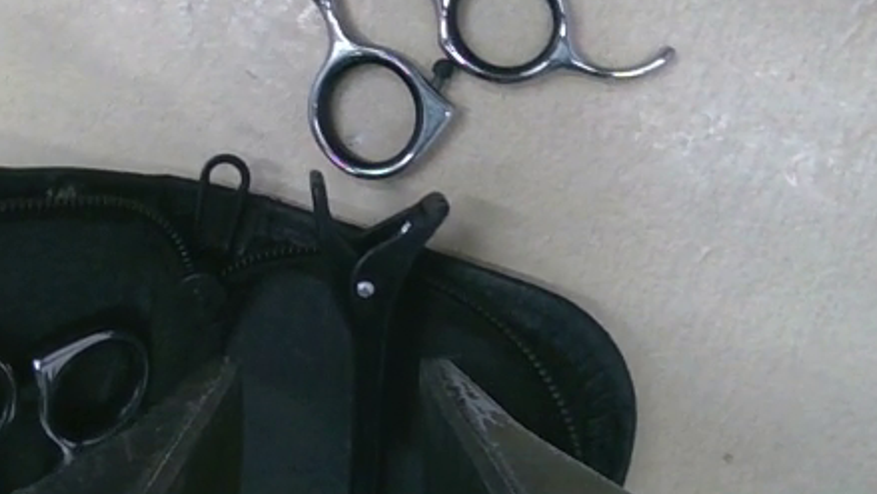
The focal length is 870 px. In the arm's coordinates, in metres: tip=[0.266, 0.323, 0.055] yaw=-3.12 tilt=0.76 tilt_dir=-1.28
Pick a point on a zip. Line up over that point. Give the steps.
Zip: pixel (60, 201)
Where the gripper would land: (370, 344)
Error right in the image: about -0.058 m
Error up in the image: about 0.030 m
Image right, in the arm's axes = (cos(yaw), sin(yaw)) = (cos(-3.12), sin(-3.12)) = (-1.000, -0.022)
Image up, in the arm's axes = (-sin(yaw), cos(yaw)) = (0.022, -1.000)
Move = error right * image right + error up * image up = -0.058 * (-1.000, -0.022) + 0.030 * (0.022, -1.000) = (0.059, -0.029) m
Target = tip + move = (0.266, 0.323) + (0.059, -0.029) = (0.325, 0.294) m
Distance to move = sqrt(0.059^2 + (-0.029)^2) = 0.066 m
Lined up to begin with (within 0.02 m)? 0.066 >= 0.02, so no
